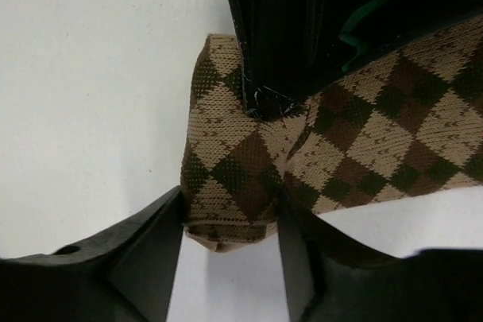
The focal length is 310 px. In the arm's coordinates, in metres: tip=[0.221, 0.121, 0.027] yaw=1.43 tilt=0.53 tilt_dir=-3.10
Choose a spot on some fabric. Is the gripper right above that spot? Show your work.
Fabric: pixel (395, 132)
Where the gripper would land: (230, 193)
Error right in the image: about 0.074 m
Error up in the image: about 0.030 m
Image right, in the arm's axes = (cos(yaw), sin(yaw)) = (cos(1.43), sin(1.43)) = (0.140, 0.990)
Image up, in the arm's axes = (-sin(yaw), cos(yaw)) = (-0.990, 0.140)
Move = error right * image right + error up * image up = 0.074 * (0.140, 0.990) + 0.030 * (-0.990, 0.140) = (-0.019, 0.077) m
New position = tip + move = (0.221, 0.121) + (-0.019, 0.077) = (0.202, 0.198) m
Distance to move = sqrt((-0.019)^2 + 0.077^2) = 0.079 m
Lined up (within 0.02 m)? 0.079 >= 0.02, so no
